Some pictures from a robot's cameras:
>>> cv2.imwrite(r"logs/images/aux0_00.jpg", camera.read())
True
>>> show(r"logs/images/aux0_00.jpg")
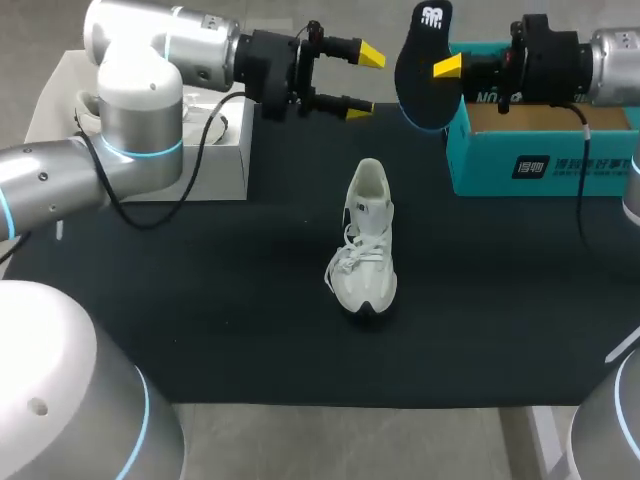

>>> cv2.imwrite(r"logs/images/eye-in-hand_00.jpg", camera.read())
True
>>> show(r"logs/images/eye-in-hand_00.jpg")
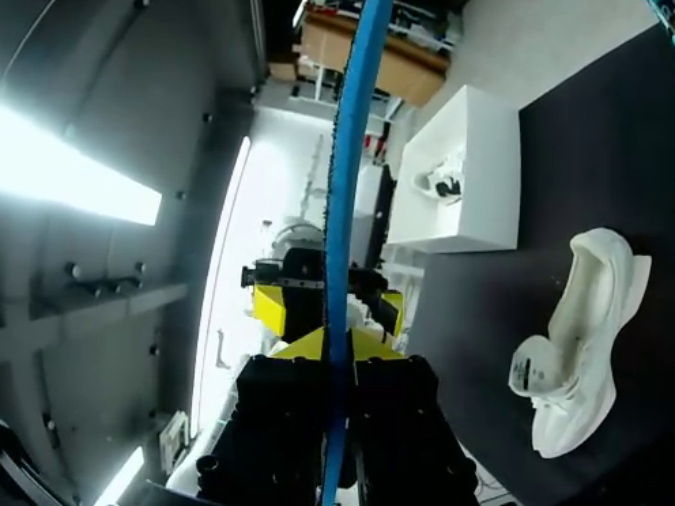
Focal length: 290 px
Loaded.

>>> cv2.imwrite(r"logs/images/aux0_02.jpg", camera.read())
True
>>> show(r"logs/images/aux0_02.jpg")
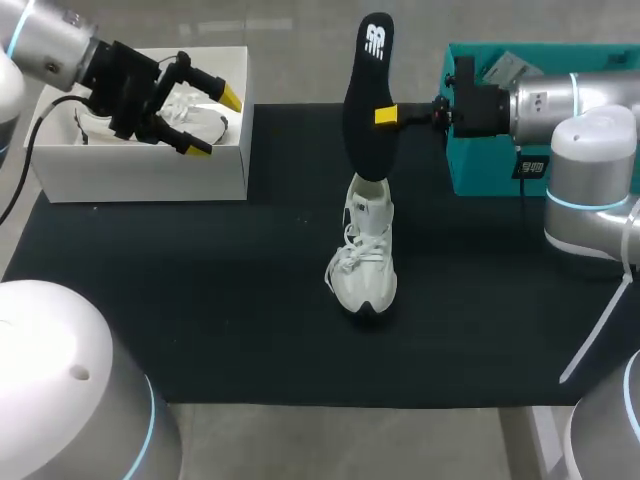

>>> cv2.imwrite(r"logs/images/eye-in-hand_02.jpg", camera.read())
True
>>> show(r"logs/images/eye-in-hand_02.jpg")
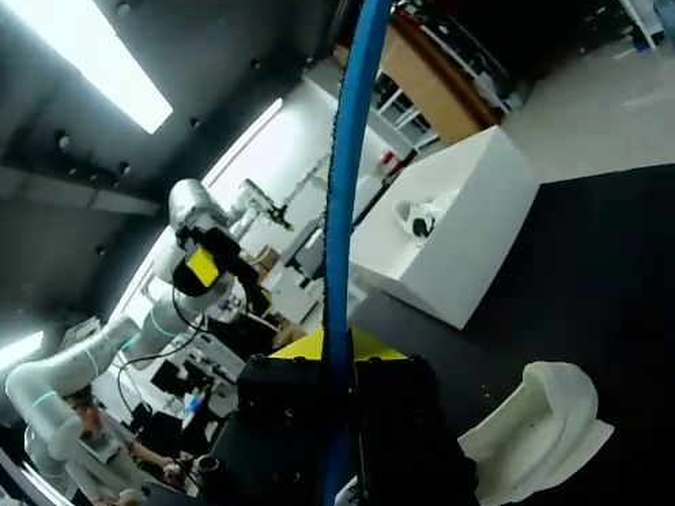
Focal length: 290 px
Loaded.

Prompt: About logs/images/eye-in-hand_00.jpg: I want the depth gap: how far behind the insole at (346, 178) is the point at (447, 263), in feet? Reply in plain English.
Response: The distance from the camera to the point at (447, 263) minus the distance to the insole at (346, 178) comes out to 2.1 feet.

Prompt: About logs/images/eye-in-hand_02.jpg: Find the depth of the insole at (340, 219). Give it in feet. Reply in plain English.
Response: The estimated depth of the insole at (340, 219) from the camera is 0.3 feet.

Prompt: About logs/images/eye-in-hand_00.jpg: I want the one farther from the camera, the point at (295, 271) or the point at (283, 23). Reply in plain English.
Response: Of the point at (295, 271) and the point at (283, 23), the one sitting further away is the point at (283, 23).

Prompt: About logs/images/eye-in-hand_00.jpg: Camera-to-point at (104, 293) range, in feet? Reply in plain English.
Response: The point at (104, 293) has a depth from the camera of 7.8 feet.

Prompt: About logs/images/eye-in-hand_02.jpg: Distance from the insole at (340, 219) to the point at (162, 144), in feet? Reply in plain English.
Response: The point at (162, 144) and the insole at (340, 219) sit about 15.3 feet from each other.

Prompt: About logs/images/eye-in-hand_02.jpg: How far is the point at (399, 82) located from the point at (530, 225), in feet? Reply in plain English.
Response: A straight line from the point at (399, 82) to the point at (530, 225) would be 11.5 feet long.

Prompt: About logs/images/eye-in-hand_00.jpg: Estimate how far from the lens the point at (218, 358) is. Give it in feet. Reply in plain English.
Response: Looking through the camera, the point at (218, 358) is about 6.7 feet away.

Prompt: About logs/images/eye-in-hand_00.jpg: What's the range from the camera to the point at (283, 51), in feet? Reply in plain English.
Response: The image puts the point at (283, 51) at a depth of 12.7 feet.

